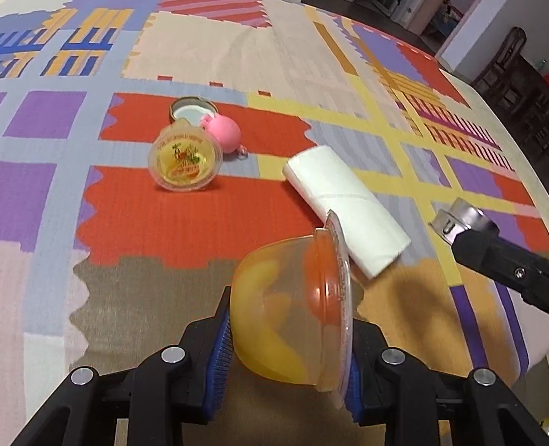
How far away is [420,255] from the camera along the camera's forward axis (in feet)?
0.806

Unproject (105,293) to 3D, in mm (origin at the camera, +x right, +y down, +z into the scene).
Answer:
(-92, 38, 146)

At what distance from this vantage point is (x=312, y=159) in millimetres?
216

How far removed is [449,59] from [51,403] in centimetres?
366.2

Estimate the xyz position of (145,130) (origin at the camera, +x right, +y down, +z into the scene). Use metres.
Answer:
(-0.100, -0.071, 0.216)

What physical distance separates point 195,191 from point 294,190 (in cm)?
7.5

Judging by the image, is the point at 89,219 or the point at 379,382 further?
the point at 89,219

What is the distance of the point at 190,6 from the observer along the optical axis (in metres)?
0.376

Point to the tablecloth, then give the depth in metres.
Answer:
(211, 221), 0.195 metres

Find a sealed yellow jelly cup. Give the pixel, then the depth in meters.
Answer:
(294, 309), 0.094 meters

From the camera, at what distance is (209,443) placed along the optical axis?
12.4 cm

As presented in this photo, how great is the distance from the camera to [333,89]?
35.2cm

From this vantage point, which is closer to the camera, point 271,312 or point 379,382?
point 379,382

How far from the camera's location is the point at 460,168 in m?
0.370

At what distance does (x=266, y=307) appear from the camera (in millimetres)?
98

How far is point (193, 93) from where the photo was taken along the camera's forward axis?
25.9 centimetres

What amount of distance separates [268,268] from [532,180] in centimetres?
74.2

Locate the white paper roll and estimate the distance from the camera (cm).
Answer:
[344,206], 20.4 cm

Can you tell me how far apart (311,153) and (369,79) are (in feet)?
0.945

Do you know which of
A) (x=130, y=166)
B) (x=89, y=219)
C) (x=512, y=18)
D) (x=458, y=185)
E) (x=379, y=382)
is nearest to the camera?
(x=379, y=382)
